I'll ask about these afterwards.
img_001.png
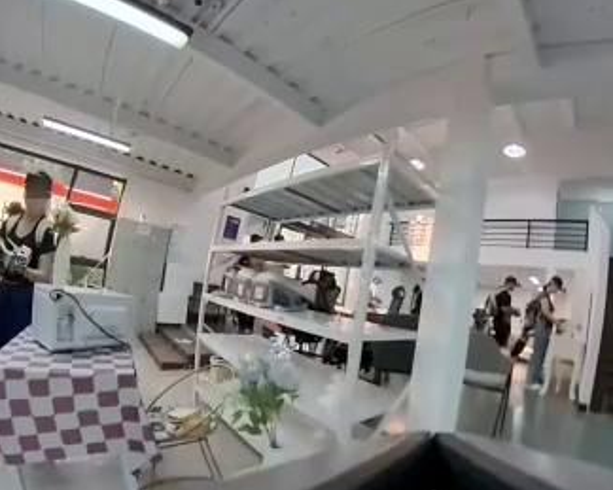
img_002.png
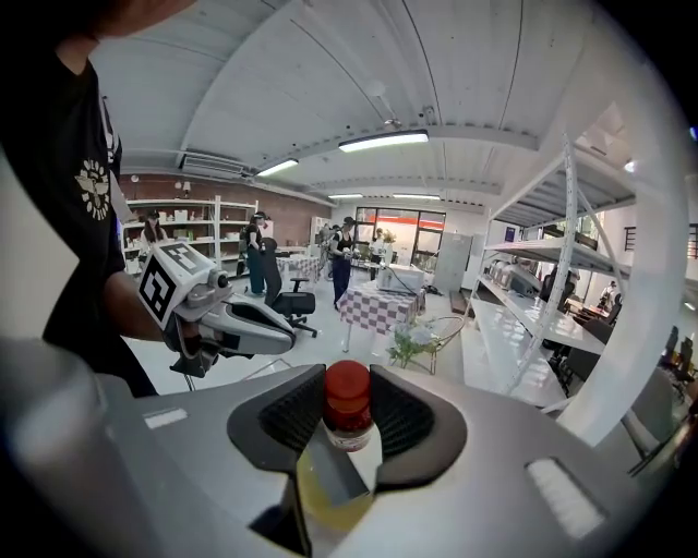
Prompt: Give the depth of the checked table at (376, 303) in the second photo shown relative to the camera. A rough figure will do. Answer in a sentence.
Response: The checked table at (376, 303) in the second photo shown lies at roughly 1.4 m from the camera.

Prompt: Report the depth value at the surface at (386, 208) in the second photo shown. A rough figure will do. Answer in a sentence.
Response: The surface at (386, 208) in the second photo shown is at a depth of 5.1 m.

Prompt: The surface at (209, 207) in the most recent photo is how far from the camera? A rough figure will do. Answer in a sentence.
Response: The distance from the camera to the surface at (209, 207) in the most recent photo comes out to 3.0 m.

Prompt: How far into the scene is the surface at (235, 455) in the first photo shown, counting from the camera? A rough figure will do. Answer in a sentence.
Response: The distance between the lens and the surface at (235, 455) in the first photo shown is 1.8 m.

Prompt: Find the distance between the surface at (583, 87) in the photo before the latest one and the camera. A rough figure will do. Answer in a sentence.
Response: Along the camera's viewing axis, the surface at (583, 87) in the photo before the latest one is 1.1 m out.

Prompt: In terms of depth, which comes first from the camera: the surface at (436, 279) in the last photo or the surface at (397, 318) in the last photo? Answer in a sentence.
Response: Looking at the surface at (436, 279) in the last photo and the surface at (397, 318) in the last photo, what sits nearer the lens is the surface at (397, 318) in the last photo.

